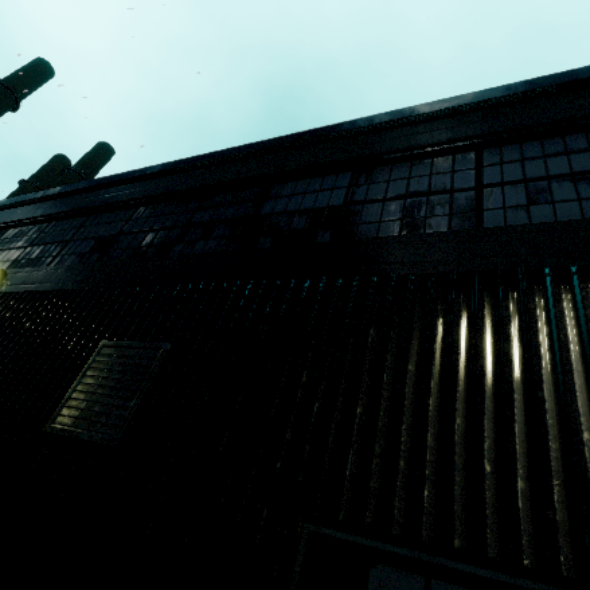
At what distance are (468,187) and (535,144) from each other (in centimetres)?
86

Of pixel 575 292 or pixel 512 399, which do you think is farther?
pixel 575 292

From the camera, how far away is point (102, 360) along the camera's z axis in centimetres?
458

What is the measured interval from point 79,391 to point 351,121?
15.1ft

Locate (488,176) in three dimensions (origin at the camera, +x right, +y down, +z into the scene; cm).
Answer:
(200, -124, 437)

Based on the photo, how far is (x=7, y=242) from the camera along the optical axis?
8464 mm

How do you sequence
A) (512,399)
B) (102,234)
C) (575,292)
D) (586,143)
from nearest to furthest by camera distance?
(512,399)
(575,292)
(586,143)
(102,234)

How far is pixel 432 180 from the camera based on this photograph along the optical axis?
4.67 meters

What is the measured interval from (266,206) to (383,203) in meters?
1.64

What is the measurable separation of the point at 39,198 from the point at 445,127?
8184mm

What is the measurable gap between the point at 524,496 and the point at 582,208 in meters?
2.49

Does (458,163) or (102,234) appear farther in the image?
(102,234)

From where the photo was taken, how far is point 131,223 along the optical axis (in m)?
6.86

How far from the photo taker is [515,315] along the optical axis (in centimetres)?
316

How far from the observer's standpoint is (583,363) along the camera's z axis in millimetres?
2791

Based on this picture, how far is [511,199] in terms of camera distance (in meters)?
4.06

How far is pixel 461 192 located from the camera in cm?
437

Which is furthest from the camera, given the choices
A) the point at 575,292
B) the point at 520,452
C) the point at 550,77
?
the point at 550,77

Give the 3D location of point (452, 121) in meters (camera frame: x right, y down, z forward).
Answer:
(1.89, -2.09, 4.99)

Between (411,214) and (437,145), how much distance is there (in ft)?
3.52

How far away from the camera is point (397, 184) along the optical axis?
191 inches

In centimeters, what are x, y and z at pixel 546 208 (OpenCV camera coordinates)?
(224, -79, 384)
